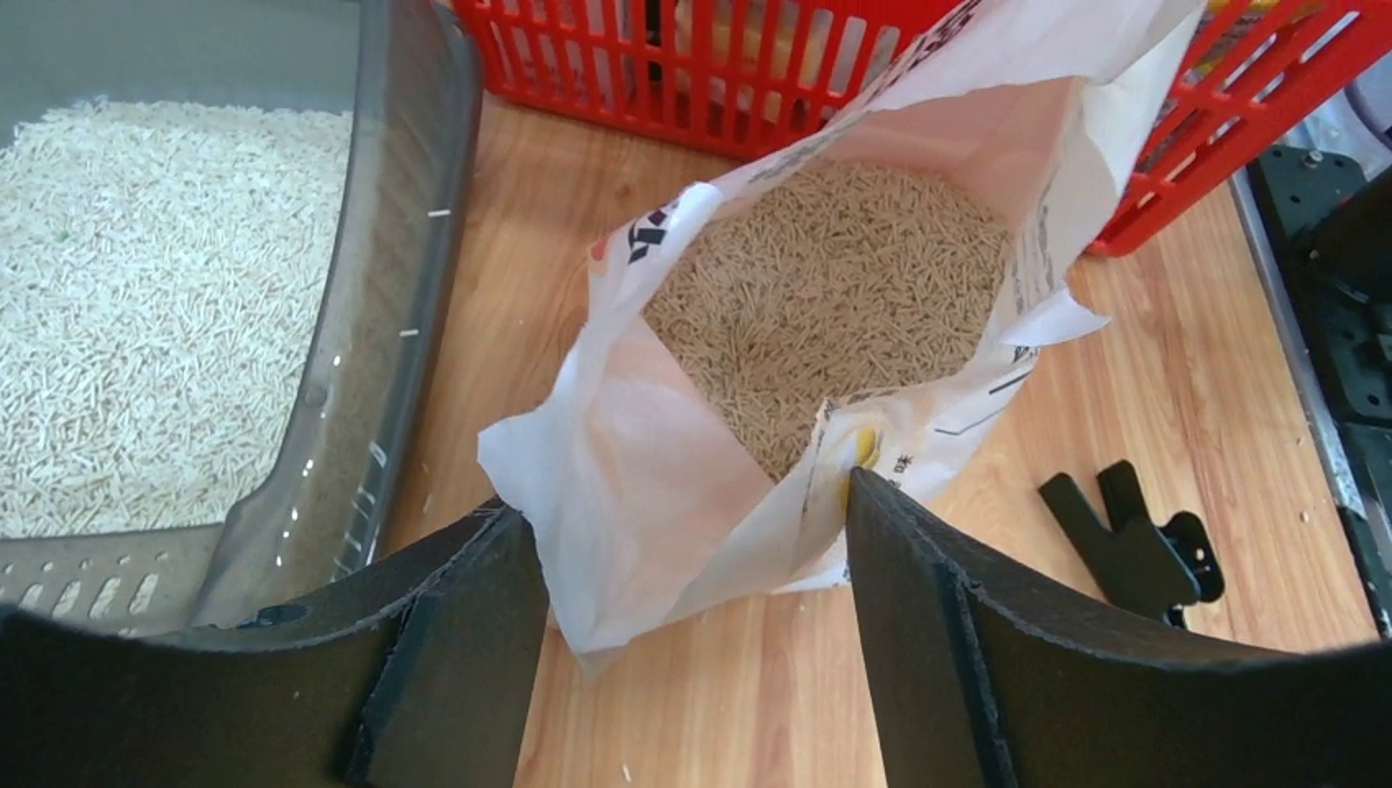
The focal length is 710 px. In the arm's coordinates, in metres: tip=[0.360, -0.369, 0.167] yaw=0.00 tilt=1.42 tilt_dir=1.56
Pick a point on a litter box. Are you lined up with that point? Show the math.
Litter box: pixel (370, 58)
Where the gripper would land if lowered vertically: (688, 641)
Gap right in the picture ≈ -0.127 m
Gap up in the picture ≈ 0.187 m
Picture right, in the arm's axes = (cos(yaw), sin(yaw)) = (cos(0.00), sin(0.00)) = (1.000, 0.000)
Picture up, in the arm's axes = (-sin(yaw), cos(yaw)) = (0.000, 1.000)
Move = gap right * picture right + gap up * picture up = -0.127 * (1.000, 0.000) + 0.187 * (0.000, 1.000) = (-0.127, 0.187) m
Goal = tip + move = (0.360, -0.369) + (-0.127, 0.187) = (0.233, -0.182) m
Length of the move = sqrt((-0.127)^2 + 0.187^2) = 0.226 m
Lined up (within 0.02 m)? 0.226 >= 0.02, so no
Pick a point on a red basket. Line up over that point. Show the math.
Red basket: pixel (596, 61)
Where the gripper would land if lowered vertically: (688, 641)
Gap right in the picture ≈ -0.053 m
Gap up in the picture ≈ 0.273 m
Picture right, in the arm's axes = (cos(yaw), sin(yaw)) = (cos(0.00), sin(0.00)) = (1.000, 0.000)
Picture up, in the arm's axes = (-sin(yaw), cos(yaw)) = (0.000, 1.000)
Move = gap right * picture right + gap up * picture up = -0.053 * (1.000, 0.000) + 0.273 * (0.000, 1.000) = (-0.053, 0.273) m
Goal = tip + move = (0.360, -0.369) + (-0.053, 0.273) = (0.307, -0.096) m
Length of the move = sqrt((-0.053)^2 + 0.273^2) = 0.278 m
Lined up already (within 0.02 m)? 0.278 >= 0.02, so no
